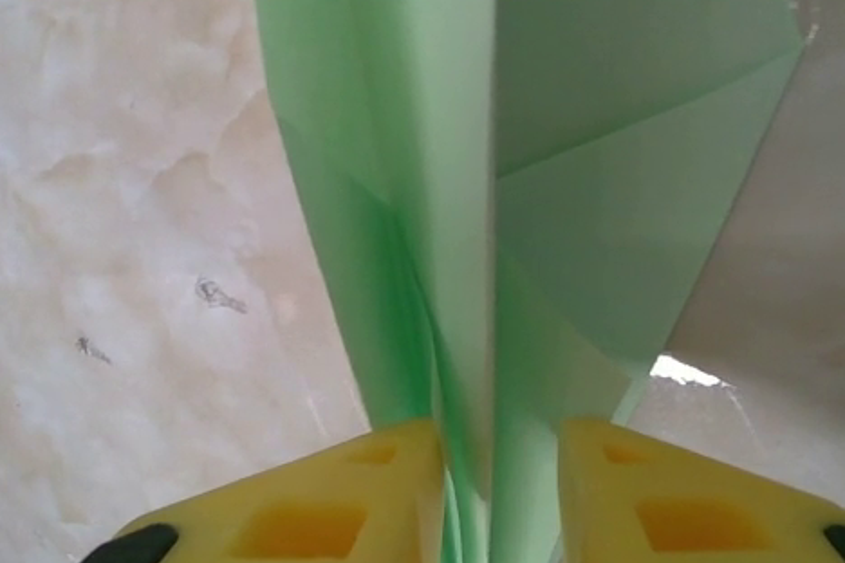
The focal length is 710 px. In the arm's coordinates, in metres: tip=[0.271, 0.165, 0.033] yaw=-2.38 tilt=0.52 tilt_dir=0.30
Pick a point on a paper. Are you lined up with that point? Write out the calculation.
Paper: pixel (625, 13)
Where the gripper would land: (565, 377)
Offset right in the picture ≈ 0.008 m
Offset up in the picture ≈ 0.056 m
Picture right, in the arm's axes = (cos(yaw), sin(yaw)) = (cos(-2.38), sin(-2.38)) = (-0.724, -0.690)
Picture up, in the arm's axes = (-sin(yaw), cos(yaw)) = (0.690, -0.724)
Move = offset right × picture right + offset up × picture up = 0.008 × (-0.724, -0.690) + 0.056 × (0.690, -0.724) = (0.033, -0.046) m
Target = tip + move = (0.271, 0.165) + (0.033, -0.046) = (0.304, 0.119) m
Distance to move = √(0.033² + (-0.046)²) = 0.057 m
Lined up (within 0.02 m)? 0.057 ≥ 0.02, so no
